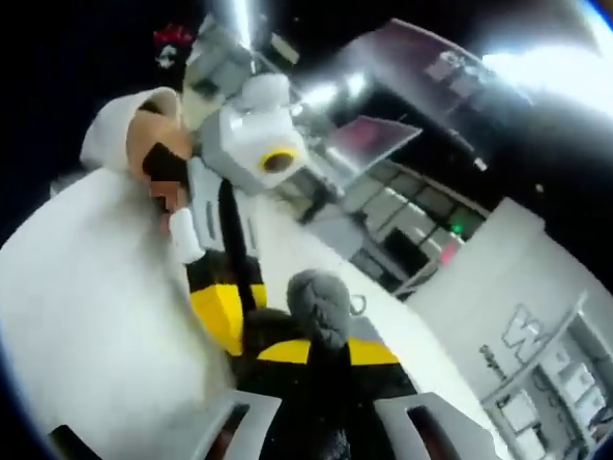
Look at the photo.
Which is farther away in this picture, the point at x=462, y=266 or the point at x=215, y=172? The point at x=462, y=266, by depth.
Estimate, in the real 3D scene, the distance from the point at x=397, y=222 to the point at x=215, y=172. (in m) About 4.27 m apart.
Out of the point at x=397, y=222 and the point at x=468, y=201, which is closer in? The point at x=468, y=201 sits closer.
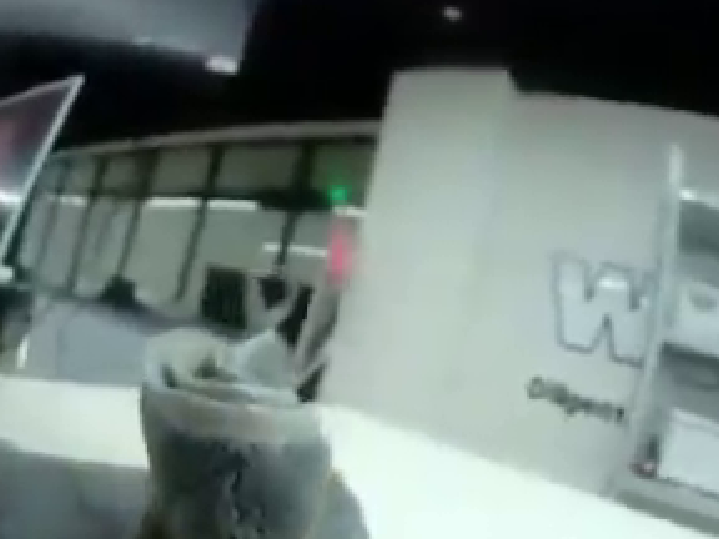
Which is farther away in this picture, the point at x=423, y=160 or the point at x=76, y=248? The point at x=76, y=248, by depth.
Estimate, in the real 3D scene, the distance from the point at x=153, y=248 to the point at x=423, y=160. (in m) About 2.77 m apart.
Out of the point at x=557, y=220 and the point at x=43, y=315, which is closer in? The point at x=43, y=315 sits closer.
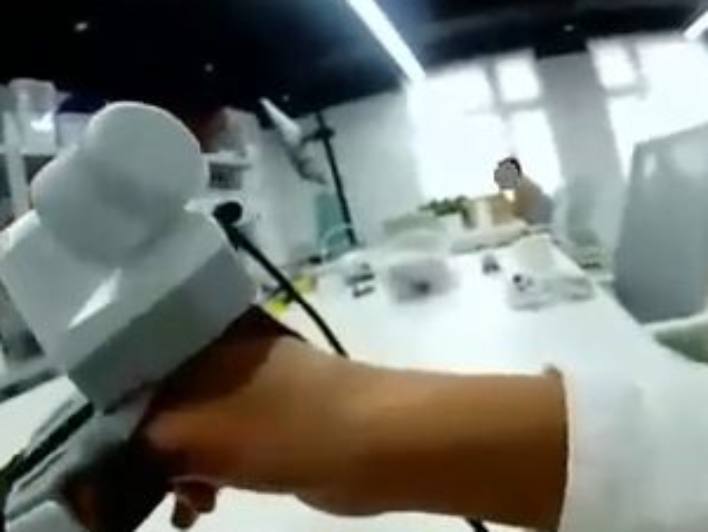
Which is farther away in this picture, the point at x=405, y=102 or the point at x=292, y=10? The point at x=405, y=102, by depth.
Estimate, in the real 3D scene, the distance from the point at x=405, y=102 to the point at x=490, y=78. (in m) About 1.02 m apart.
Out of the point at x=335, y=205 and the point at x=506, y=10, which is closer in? The point at x=335, y=205 sits closer.
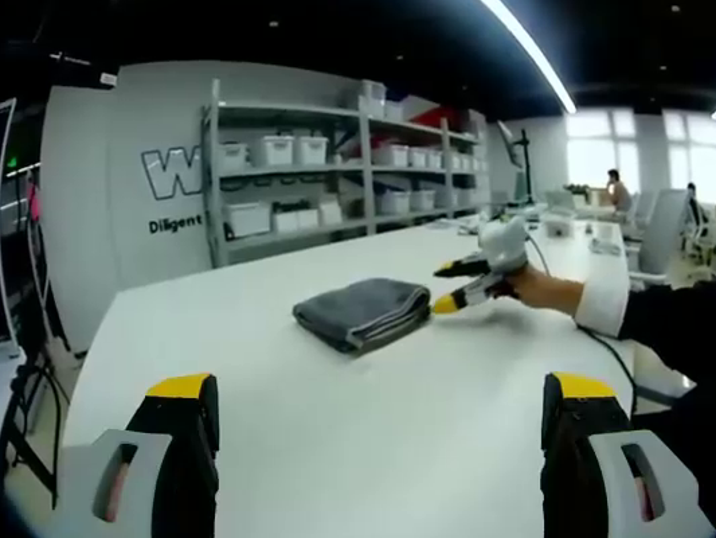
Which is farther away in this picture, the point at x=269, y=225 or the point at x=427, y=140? The point at x=427, y=140, by depth.
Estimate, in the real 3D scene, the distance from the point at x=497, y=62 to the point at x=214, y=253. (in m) About 4.31 m apart.
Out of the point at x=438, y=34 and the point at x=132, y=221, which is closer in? The point at x=132, y=221 sits closer.
